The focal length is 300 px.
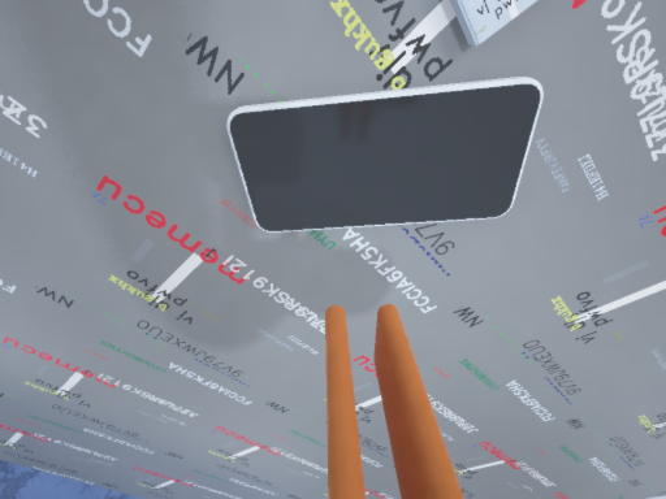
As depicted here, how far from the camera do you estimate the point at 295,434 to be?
39.6 cm

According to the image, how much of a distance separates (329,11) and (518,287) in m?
0.214

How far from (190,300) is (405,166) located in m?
0.198

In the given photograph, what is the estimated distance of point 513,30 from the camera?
0.134 meters

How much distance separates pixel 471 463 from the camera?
1.406ft

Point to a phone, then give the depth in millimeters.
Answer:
(386, 155), 161 millimeters

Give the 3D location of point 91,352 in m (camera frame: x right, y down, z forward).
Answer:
(-0.241, 0.103, 0.302)

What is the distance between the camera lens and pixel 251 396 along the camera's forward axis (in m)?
0.341

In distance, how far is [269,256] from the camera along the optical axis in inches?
8.56

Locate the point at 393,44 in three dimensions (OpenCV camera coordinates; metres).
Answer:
(0.028, -0.094, 0.139)

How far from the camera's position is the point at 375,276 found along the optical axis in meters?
0.224

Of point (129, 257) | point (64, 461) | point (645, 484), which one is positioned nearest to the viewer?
point (129, 257)

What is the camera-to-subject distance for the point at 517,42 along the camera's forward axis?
136 millimetres

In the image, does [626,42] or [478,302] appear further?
[478,302]

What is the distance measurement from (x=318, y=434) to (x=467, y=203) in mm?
359

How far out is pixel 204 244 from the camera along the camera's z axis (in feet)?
0.701

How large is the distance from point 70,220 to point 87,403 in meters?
0.290

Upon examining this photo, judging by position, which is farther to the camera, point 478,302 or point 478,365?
point 478,365
